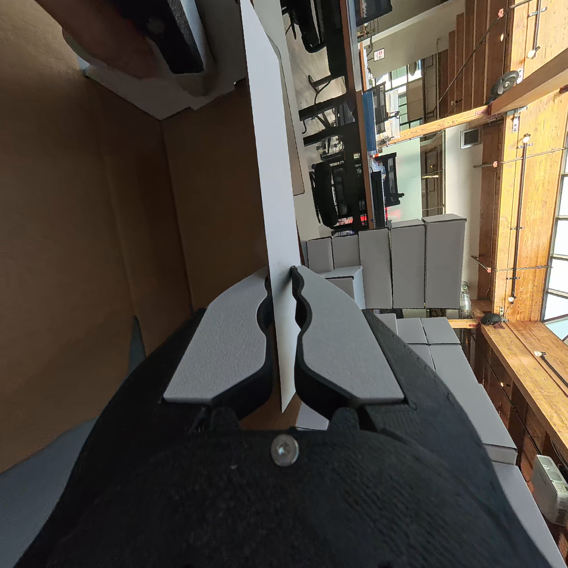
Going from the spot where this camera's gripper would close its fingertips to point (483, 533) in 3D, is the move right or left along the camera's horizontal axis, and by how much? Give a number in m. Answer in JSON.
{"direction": "right", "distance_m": 0.033}

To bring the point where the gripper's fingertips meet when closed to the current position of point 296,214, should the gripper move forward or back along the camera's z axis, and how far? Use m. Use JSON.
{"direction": "forward", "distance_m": 0.324}

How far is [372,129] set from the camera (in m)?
1.408

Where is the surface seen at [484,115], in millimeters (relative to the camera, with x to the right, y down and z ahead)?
(3967, -3334, 4716)

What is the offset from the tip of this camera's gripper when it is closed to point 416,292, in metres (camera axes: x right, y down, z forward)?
(0.242, 0.023, 0.291)

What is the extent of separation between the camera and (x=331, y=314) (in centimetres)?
9.3

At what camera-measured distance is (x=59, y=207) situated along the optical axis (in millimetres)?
125

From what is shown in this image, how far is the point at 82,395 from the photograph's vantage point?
5.02 inches

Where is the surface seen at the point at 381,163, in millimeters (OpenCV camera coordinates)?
(857, -1066, 2102)

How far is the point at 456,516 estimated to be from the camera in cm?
4.1

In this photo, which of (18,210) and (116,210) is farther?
(116,210)

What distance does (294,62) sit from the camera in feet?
9.492

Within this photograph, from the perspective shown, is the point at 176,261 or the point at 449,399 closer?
the point at 449,399

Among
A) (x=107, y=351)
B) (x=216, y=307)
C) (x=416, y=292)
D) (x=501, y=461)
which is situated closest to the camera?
(x=216, y=307)

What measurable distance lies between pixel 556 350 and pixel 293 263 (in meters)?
7.302

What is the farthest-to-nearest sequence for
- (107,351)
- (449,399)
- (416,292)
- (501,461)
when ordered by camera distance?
(416,292) > (501,461) > (107,351) > (449,399)

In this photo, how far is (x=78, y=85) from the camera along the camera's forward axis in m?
0.137

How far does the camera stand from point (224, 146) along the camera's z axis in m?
0.162

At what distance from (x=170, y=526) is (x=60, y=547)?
19 millimetres

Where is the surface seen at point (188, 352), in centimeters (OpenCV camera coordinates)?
(-3.1, 2.2, 7.6)

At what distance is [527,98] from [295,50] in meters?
3.929

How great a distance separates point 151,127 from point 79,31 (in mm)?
105

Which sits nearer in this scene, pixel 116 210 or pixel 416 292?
pixel 116 210

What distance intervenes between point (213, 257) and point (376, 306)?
0.373 m

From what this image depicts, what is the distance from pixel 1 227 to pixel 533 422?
6744 millimetres

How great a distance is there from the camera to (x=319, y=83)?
11.533 feet

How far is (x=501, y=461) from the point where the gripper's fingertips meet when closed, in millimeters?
358
